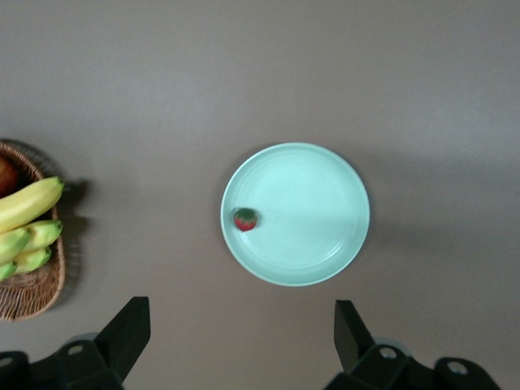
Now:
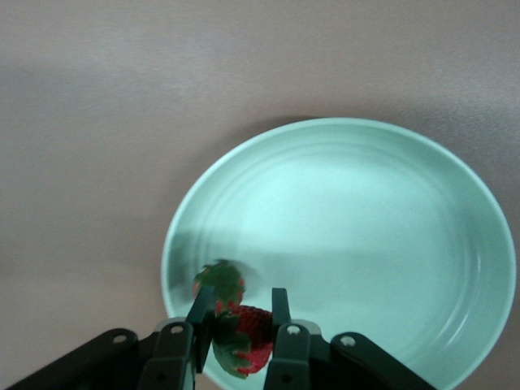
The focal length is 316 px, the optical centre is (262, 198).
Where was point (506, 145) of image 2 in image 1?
[365, 152]
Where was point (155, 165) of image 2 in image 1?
[215, 166]
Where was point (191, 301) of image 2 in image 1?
[233, 225]
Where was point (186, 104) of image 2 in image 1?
[229, 139]
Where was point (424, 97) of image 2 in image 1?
[329, 133]
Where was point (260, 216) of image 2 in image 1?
[262, 187]
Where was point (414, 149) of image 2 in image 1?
[324, 155]
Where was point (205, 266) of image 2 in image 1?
[238, 209]
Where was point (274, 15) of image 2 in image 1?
[265, 103]
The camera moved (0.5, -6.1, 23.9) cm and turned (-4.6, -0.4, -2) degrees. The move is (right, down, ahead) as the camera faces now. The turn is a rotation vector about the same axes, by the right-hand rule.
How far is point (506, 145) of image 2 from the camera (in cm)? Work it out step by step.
In image 1: (365, 152)
Lens distortion: small
With the camera's turn undone = (365, 152) rotated by (4.6, 0.4, 2) degrees = (371, 129)
Shift in x = 371 - 506 = -135 px
Pixels from centre = 371 - 262 = 109 px
Depth = (focal length × move right - pixels from centre × move ahead) / shift = (316 × 0.5 - 109 × 23.9) / (-135) = (158 - 2605.1) / (-135) = -2447.1 / (-135) = 18.1 cm
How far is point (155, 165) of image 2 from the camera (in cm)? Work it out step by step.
In image 1: (215, 166)
Lens distortion: small
With the camera's turn undone = (215, 166) rotated by (4.6, 0.4, 2) degrees = (218, 139)
Shift in x = 218 - 155 = 63 px
Pixels from centre = 218 - 262 = -44 px
Depth = (focal length × move right - pixels from centre × move ahead) / shift = (316 × 0.5 - (-44) × 23.9) / 63 = (158 - (-1051.6)) / 63 = 1209.6 / 63 = 19.2 cm
